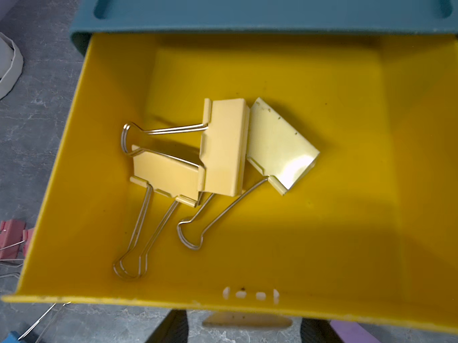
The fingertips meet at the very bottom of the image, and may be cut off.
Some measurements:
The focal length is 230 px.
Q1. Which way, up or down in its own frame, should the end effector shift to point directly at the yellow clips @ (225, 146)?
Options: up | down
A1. up

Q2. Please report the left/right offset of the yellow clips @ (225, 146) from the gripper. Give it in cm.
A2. left 1.0 cm

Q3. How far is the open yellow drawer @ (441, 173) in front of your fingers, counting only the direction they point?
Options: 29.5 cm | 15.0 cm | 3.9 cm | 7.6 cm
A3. 3.9 cm

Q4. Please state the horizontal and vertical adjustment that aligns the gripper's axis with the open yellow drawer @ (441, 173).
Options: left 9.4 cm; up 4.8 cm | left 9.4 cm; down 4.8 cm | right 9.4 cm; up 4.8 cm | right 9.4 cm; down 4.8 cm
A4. right 9.4 cm; up 4.8 cm

